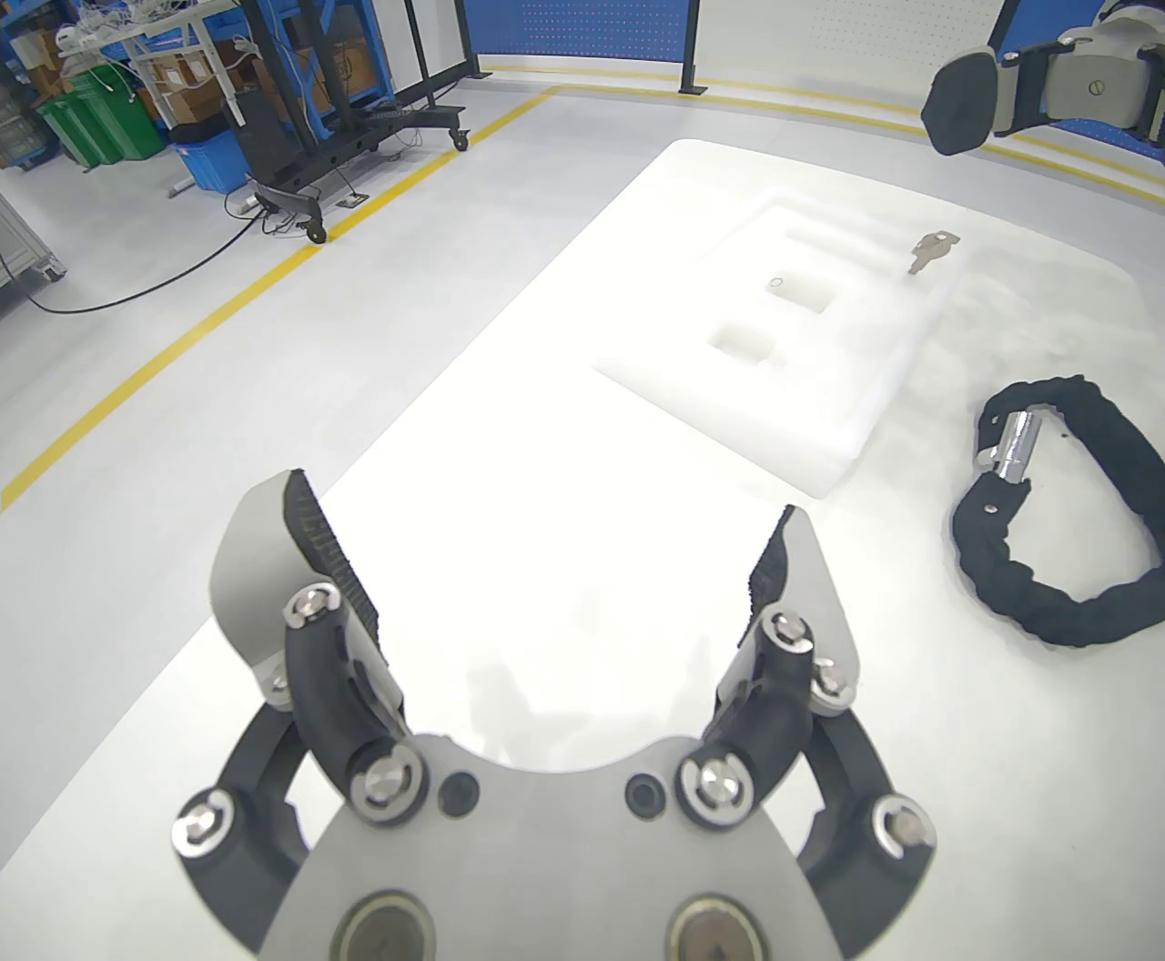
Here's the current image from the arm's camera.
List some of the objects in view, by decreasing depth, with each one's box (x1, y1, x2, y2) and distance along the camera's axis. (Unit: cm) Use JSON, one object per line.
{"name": "cardboard box", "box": [255, 37, 376, 122], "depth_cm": 223.5}
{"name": "cardboard box", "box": [149, 55, 200, 91], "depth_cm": 212.0}
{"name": "blue plastic bin", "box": [175, 130, 248, 194], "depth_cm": 205.3}
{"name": "cardboard box", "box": [166, 83, 225, 124], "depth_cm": 192.8}
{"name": "cardboard box", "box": [227, 57, 258, 91], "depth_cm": 182.9}
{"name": "black wheeled stand", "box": [237, 0, 480, 244], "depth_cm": 173.9}
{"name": "metal key", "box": [908, 231, 960, 275], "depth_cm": 35.7}
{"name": "white foam tray", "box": [595, 187, 973, 498], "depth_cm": 31.9}
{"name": "white table", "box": [0, 141, 1165, 961], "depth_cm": 26.5}

